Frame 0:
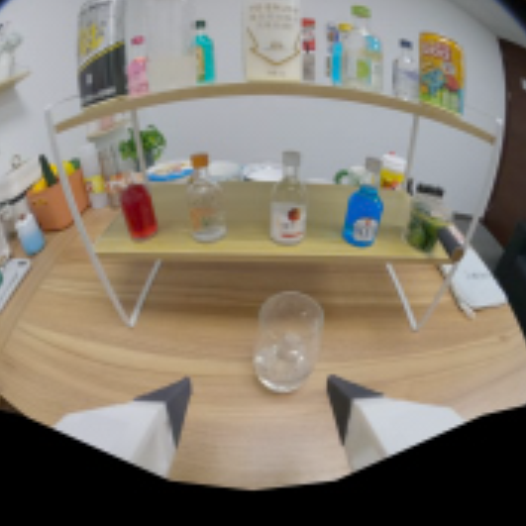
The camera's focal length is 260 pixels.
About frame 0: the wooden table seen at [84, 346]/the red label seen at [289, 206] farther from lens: The wooden table.
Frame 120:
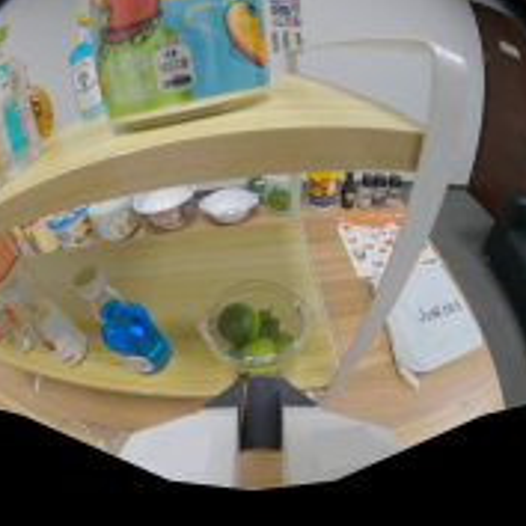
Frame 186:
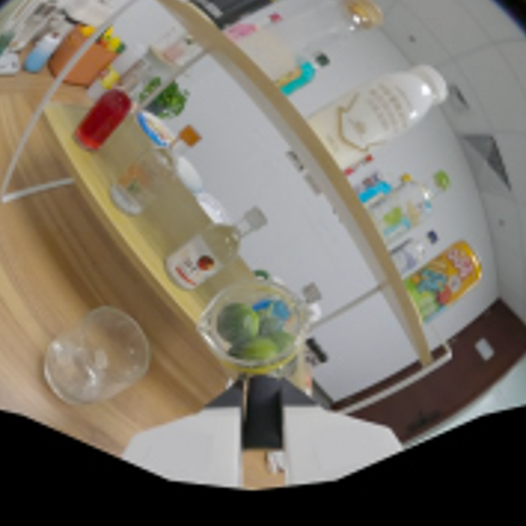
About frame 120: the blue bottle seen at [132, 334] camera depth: 14.6 cm.
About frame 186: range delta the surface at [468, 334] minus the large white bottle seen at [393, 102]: 201.3 cm.
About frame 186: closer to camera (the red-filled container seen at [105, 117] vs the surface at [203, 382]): The red-filled container seen at [105, 117].
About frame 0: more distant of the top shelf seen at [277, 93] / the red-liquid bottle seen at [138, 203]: The red-liquid bottle.
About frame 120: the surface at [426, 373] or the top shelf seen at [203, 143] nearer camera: The top shelf seen at [203, 143].
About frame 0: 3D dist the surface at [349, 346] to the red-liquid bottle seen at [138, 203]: 34.5 cm.
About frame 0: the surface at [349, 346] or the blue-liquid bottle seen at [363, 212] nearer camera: The blue-liquid bottle seen at [363, 212].
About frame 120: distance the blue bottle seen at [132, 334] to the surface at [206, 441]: 10.2 cm.
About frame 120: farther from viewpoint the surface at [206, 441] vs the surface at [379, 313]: The surface at [379, 313].
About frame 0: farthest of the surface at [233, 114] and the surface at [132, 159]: The surface at [233, 114].
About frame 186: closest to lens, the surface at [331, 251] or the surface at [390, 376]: The surface at [331, 251].
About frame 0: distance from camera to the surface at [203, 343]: 36.8 cm.
